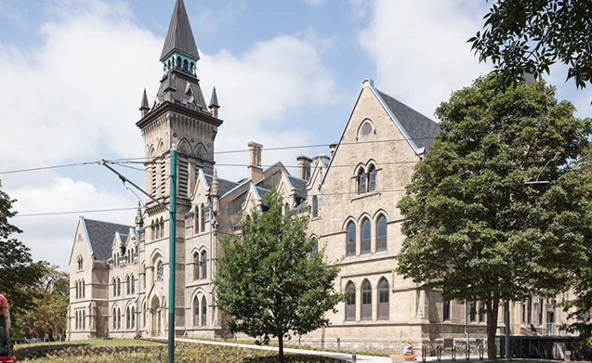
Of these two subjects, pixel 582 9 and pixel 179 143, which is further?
pixel 179 143

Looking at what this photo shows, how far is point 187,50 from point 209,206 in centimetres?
2133

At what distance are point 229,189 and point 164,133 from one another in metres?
9.11

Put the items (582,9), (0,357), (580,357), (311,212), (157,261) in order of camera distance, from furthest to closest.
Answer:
(157,261)
(311,212)
(580,357)
(0,357)
(582,9)

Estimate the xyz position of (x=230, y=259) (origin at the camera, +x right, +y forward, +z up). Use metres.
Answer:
(-2.77, 24.84, -3.33)

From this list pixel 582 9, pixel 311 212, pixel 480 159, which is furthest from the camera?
pixel 311 212

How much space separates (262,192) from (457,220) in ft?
92.2

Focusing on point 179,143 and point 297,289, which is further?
point 179,143

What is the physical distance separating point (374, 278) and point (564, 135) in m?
14.2

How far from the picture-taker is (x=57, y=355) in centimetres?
3124

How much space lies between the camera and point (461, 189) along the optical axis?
23.6 meters

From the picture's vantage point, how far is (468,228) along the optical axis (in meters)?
22.9

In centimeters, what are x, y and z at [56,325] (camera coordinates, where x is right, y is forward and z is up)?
(-3252, 7801, -1955)

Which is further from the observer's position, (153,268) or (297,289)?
(153,268)

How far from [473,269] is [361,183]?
14298mm

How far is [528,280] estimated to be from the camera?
83.1 feet

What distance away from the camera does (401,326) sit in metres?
32.4

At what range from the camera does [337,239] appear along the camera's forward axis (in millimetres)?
37831

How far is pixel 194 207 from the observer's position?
54.0m

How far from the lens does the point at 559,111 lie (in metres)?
24.3

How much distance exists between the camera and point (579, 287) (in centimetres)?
2597

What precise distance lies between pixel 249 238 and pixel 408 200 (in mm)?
7133

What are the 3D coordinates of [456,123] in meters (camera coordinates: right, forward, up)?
(6.78, 25.10, 2.43)
